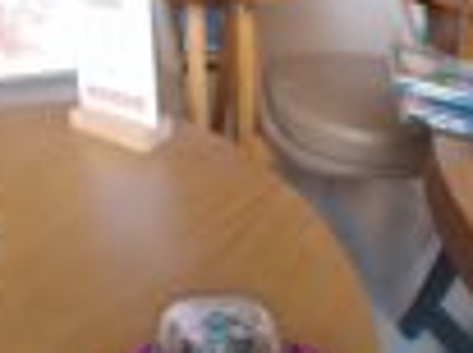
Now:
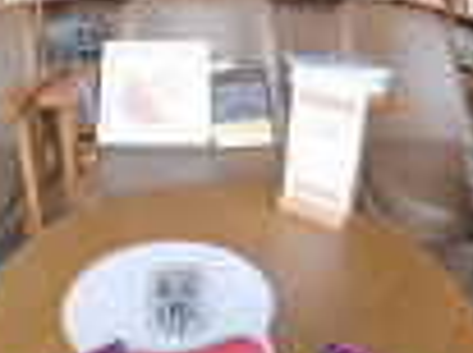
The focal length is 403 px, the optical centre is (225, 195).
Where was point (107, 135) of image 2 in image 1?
out of view
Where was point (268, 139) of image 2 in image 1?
hidden
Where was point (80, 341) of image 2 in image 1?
out of view
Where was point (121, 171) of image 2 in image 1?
out of view
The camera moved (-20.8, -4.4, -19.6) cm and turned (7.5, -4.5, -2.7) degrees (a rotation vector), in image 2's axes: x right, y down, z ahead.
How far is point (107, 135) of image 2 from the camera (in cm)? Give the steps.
Same point in image 1: out of view, so can't triangulate
Estimated depth ≈ 103.4 cm
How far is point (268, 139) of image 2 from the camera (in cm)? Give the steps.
Same point in image 1: hidden, so can't triangulate
Estimated depth ≈ 105.8 cm
